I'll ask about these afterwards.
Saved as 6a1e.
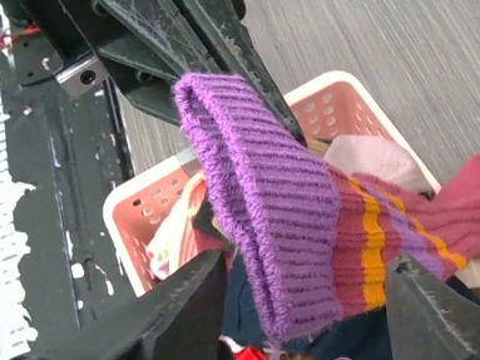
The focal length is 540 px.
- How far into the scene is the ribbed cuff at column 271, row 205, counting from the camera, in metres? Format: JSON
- {"result_m": 0.137}
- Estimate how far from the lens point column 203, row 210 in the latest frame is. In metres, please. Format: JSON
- {"result_m": 0.354}
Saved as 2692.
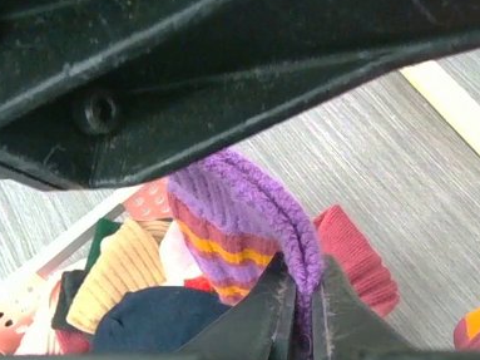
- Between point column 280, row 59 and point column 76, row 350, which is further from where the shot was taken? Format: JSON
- {"result": "point column 76, row 350"}
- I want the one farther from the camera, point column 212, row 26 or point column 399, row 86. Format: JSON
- {"result": "point column 399, row 86"}
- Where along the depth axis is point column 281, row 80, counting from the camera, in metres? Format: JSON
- {"result_m": 0.079}
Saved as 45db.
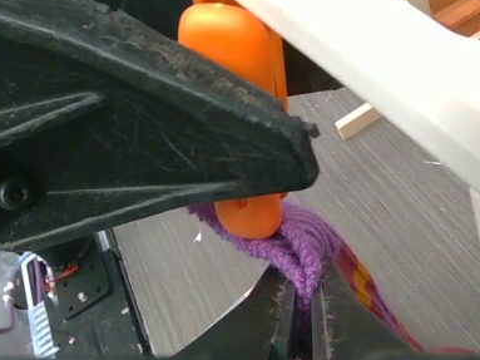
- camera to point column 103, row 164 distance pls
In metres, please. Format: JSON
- {"result_m": 0.103}
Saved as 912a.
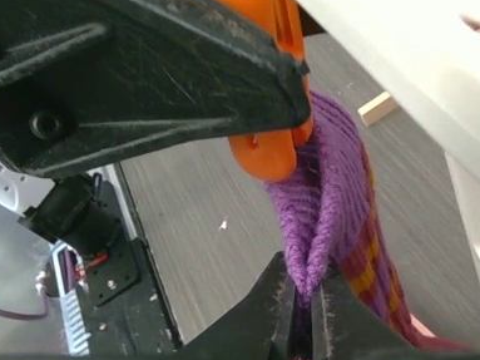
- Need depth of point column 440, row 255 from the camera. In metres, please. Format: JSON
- {"result_m": 0.516}
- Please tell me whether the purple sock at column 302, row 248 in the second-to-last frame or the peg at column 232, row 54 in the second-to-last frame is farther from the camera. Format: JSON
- {"result": "purple sock"}
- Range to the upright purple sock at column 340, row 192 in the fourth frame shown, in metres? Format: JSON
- {"result_m": 0.123}
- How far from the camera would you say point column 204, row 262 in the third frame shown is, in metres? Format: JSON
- {"result_m": 0.643}
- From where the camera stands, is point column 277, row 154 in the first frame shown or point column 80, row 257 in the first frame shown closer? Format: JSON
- {"result": "point column 277, row 154 in the first frame shown"}
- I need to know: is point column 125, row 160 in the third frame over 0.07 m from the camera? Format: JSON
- {"result": true}
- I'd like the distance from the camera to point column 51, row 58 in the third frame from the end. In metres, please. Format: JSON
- {"result_m": 0.068}
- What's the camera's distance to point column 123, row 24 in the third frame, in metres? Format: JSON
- {"result_m": 0.083}
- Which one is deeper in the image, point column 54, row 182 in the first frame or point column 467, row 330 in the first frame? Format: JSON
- {"result": "point column 54, row 182 in the first frame"}
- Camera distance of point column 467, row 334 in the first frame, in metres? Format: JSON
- {"result_m": 0.083}
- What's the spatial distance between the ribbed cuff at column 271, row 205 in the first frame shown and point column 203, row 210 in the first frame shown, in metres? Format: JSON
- {"result_m": 0.220}
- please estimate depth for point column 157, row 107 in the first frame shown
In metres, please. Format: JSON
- {"result_m": 0.205}
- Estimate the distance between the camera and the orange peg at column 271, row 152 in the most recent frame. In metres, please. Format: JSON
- {"result_m": 0.120}
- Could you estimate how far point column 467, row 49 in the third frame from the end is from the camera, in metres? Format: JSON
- {"result_m": 0.070}
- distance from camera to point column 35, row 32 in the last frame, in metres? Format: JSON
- {"result_m": 0.115}
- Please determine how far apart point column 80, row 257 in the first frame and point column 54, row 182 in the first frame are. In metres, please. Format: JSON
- {"result_m": 0.080}
